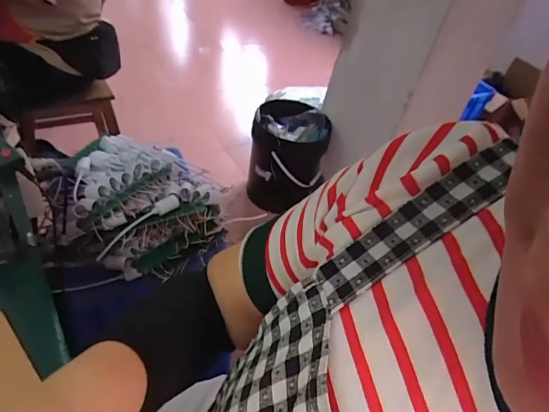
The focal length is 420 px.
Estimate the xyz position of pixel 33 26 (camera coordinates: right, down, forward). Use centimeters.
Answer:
(-64.8, -48.2, 112.4)

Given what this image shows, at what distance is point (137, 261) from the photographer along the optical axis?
84.5 centimetres

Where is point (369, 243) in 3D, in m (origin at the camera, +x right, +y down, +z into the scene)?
(0.054, 0.021, 0.239)

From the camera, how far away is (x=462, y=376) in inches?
7.13

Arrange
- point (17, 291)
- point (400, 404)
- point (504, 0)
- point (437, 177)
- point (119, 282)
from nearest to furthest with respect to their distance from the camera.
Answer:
point (400, 404) → point (437, 177) → point (17, 291) → point (119, 282) → point (504, 0)

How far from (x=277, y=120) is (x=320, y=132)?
19.8 cm

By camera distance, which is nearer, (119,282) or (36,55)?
(119,282)

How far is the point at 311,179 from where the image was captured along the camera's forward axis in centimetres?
175.3

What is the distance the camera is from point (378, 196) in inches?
9.73

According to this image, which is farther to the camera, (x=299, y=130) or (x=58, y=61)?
(x=299, y=130)

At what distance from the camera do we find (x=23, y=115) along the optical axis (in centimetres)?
135.6

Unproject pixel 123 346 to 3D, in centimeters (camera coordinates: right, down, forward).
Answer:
(-9.0, 8.4, 25.0)

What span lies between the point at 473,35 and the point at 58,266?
52.91 inches

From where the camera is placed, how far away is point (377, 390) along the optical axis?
20.1 cm

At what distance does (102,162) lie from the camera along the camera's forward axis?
1004mm

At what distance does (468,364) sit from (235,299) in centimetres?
19.2

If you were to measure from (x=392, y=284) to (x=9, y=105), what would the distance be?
1.437 meters

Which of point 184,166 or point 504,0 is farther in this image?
point 504,0

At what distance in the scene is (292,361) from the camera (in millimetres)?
227

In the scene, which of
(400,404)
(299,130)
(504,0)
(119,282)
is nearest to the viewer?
(400,404)

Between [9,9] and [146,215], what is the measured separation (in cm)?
70.4

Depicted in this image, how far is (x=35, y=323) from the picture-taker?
1.659 ft

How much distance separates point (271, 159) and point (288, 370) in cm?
145.0
